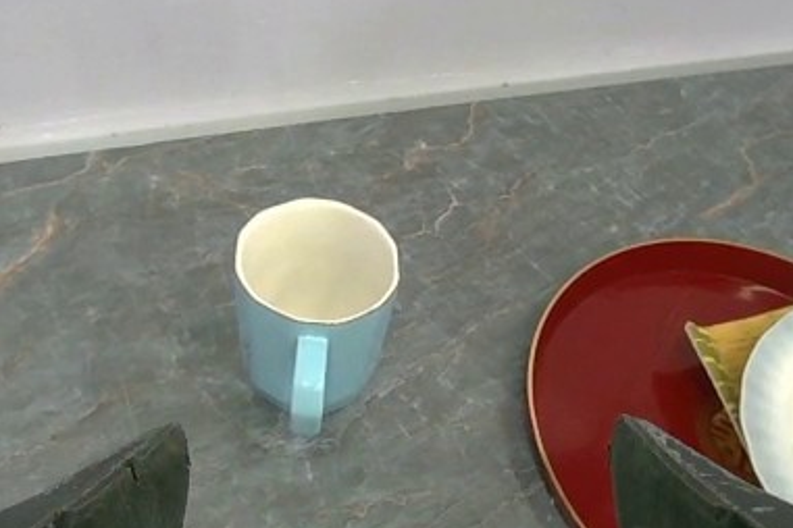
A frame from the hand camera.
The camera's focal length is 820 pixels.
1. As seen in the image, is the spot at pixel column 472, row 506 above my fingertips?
no
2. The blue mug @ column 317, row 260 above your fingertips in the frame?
yes
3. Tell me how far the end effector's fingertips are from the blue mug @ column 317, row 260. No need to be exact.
306 millimetres
